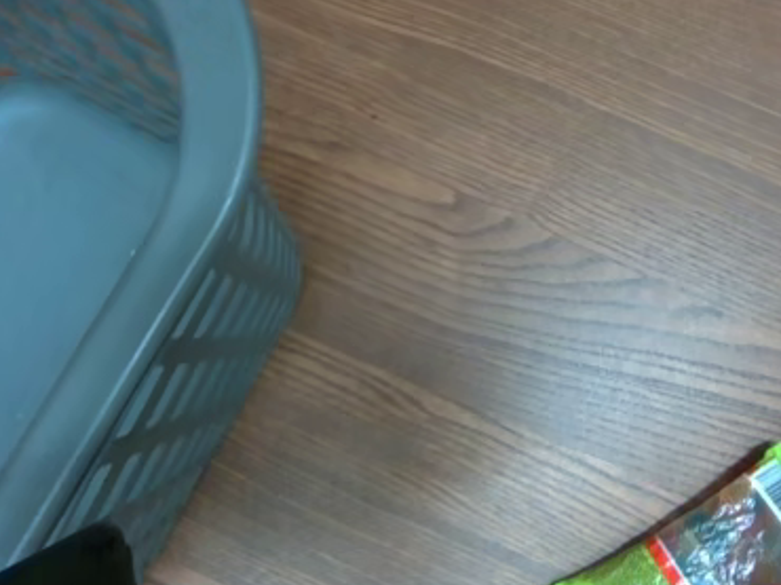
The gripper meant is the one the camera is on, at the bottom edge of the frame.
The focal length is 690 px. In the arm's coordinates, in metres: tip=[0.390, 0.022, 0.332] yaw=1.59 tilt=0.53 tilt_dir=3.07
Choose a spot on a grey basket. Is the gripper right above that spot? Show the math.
Grey basket: at (51, 258)
Where the gripper would land: (458, 419)
Gap right in the image: about -0.259 m
Gap up in the image: about 0.099 m
Image right, in the arm's axes = (cos(yaw), sin(yaw)) = (cos(1.59), sin(1.59)) = (-0.019, 1.000)
Image up, in the arm's axes = (-sin(yaw), cos(yaw)) = (-1.000, -0.019)
Move = gap right * image right + gap up * image up = -0.259 * (-0.019, 1.000) + 0.099 * (-1.000, -0.019) = (-0.094, -0.261) m
Goal = tip + move = (0.390, 0.022) + (-0.094, -0.261) = (0.296, -0.239) m
Length of the move = sqrt((-0.094)^2 + (-0.261)^2) = 0.277 m
Lined up (within 0.02 m)? 0.277 >= 0.02, so no
